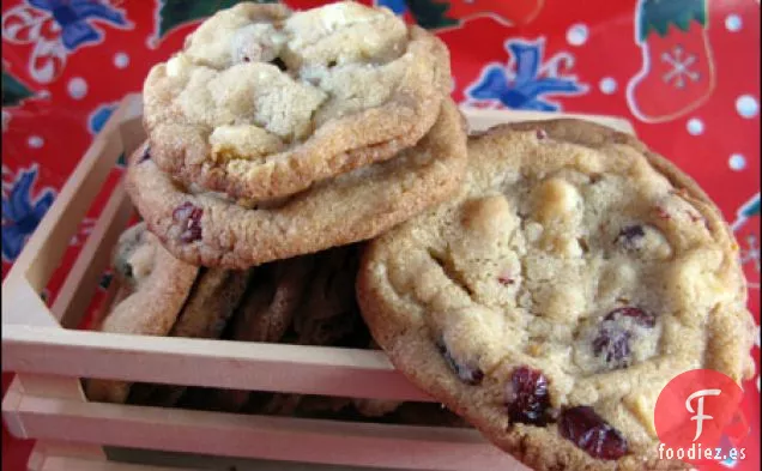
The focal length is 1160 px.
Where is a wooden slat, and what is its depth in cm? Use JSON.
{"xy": [92, 260], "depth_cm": 28.5}
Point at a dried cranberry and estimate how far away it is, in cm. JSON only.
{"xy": [592, 433], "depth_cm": 22.8}
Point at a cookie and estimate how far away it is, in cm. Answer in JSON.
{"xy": [303, 210], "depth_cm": 23.8}
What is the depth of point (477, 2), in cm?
32.4
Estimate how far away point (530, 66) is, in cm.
34.1
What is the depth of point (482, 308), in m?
0.244
